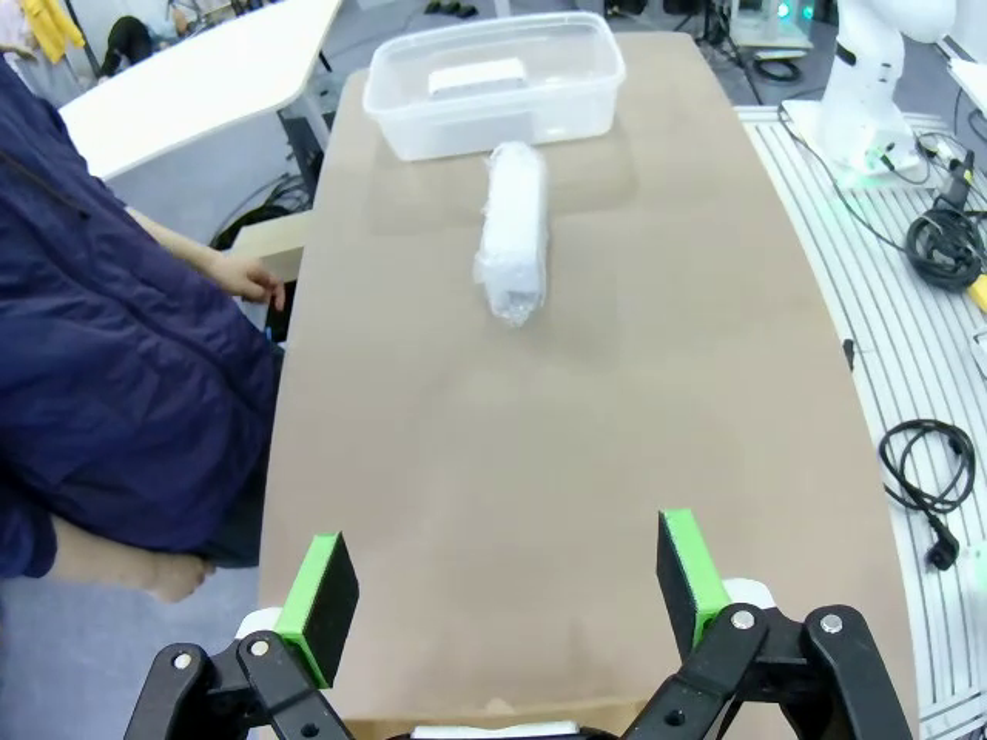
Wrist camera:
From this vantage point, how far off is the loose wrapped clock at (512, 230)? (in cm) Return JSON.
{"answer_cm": 53}

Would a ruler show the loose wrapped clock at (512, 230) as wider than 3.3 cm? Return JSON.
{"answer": true}

